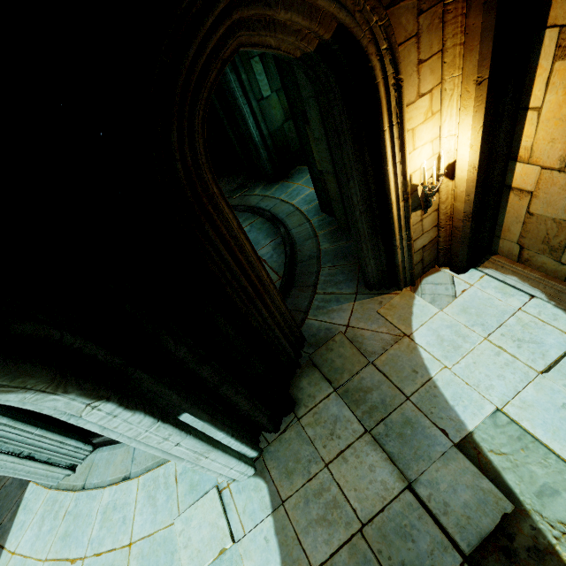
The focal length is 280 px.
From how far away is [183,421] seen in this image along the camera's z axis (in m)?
3.31

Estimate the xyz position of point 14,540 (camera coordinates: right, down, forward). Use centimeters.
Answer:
(-486, 467, 513)

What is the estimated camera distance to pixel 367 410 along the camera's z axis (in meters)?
4.47

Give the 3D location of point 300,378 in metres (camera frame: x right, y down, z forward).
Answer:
(0.32, 1.76, 5.23)

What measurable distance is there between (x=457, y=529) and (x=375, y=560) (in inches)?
40.1

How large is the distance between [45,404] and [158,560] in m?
3.74

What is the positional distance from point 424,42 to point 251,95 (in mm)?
7293

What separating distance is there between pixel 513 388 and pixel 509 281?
195 cm

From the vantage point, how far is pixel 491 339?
450 cm

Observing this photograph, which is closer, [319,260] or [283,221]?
[319,260]

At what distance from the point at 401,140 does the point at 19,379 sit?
4531mm

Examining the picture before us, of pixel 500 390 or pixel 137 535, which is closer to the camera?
pixel 500 390

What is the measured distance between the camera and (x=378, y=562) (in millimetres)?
3324

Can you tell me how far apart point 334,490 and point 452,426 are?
1859 mm

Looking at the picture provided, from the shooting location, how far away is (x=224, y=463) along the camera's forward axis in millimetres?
3873

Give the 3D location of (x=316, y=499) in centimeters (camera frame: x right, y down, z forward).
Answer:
(46, 301, 394)

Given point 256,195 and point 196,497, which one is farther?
point 256,195

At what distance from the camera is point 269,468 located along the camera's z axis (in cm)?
443

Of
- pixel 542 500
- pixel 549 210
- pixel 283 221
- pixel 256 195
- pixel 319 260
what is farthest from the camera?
pixel 256 195

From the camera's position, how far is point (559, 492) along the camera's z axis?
127 inches

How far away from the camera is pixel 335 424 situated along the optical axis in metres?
4.49

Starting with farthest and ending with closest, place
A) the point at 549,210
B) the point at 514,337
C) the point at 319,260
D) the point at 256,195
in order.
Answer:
the point at 256,195 > the point at 319,260 > the point at 514,337 > the point at 549,210

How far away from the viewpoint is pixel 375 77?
3.17 metres
